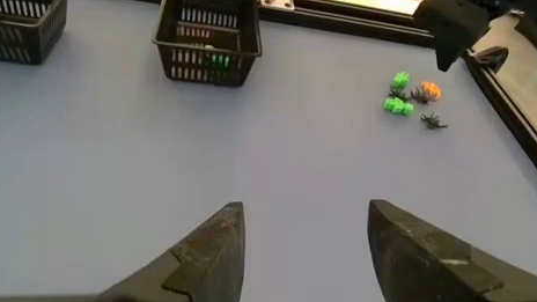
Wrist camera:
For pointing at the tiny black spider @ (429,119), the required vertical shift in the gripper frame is down.
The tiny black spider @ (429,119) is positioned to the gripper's right.
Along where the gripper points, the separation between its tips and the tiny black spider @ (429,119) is 35.1 cm.
